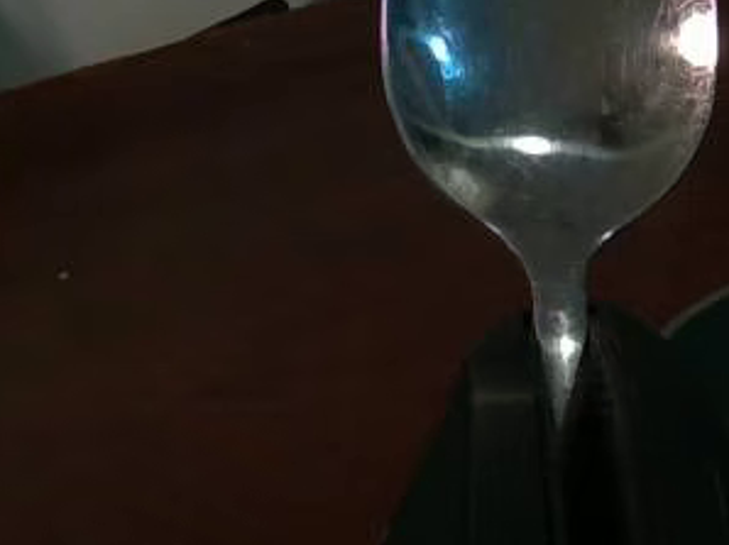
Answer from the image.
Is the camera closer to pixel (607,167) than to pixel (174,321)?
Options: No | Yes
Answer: Yes
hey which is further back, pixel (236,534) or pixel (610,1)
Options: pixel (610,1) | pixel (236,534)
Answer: pixel (236,534)
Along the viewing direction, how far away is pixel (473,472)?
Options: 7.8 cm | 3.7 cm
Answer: 7.8 cm
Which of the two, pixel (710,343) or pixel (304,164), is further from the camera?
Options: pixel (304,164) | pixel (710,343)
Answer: pixel (304,164)
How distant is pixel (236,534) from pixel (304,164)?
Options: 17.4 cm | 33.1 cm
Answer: 17.4 cm
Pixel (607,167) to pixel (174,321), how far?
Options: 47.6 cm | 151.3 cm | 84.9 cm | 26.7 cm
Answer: 26.7 cm
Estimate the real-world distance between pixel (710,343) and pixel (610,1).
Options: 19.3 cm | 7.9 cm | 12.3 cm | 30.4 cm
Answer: 12.3 cm
